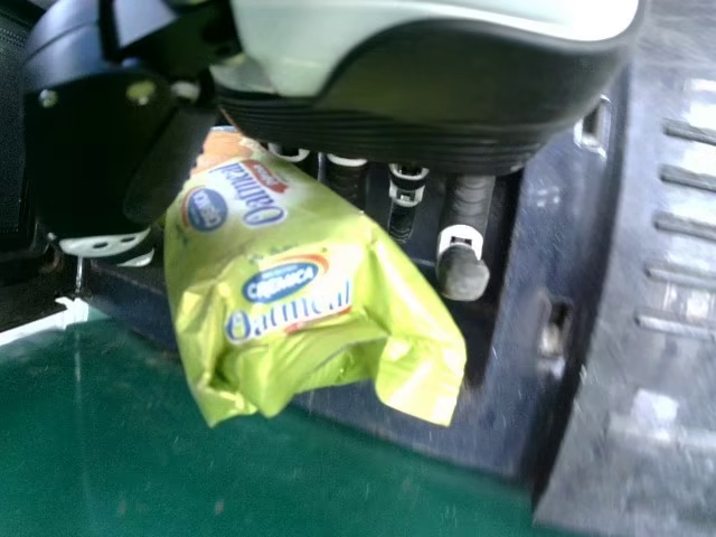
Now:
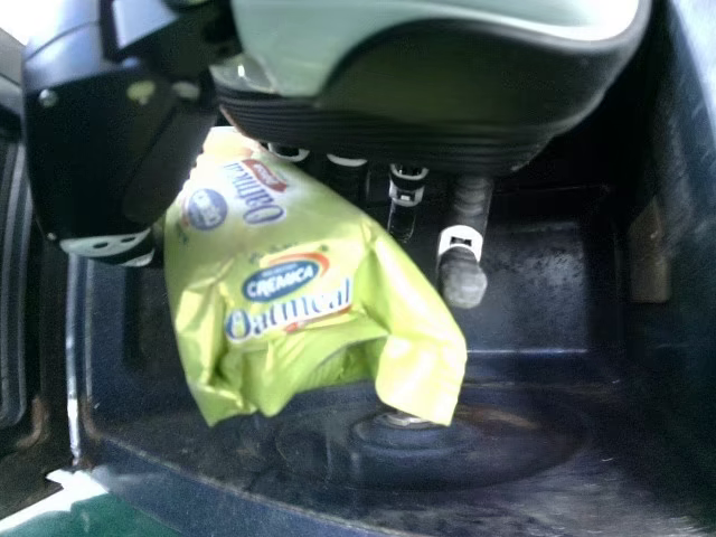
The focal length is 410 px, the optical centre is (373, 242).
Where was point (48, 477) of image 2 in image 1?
[56, 300]
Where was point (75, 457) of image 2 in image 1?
[77, 286]
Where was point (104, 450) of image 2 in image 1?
[101, 281]
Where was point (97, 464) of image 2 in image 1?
[96, 292]
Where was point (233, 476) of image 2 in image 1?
hidden
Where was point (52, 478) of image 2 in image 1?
[58, 301]
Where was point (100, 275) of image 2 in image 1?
hidden
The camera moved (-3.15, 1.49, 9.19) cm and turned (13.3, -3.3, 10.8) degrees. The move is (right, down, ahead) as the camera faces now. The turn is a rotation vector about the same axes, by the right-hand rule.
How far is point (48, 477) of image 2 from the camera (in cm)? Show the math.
In image 1: (56, 300)
Lens distortion: too large to triangulate
Depth by eye ≈ 15.9 cm
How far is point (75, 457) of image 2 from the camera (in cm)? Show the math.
In image 1: (77, 286)
Lens distortion: too large to triangulate
Depth by eye ≈ 18.5 cm
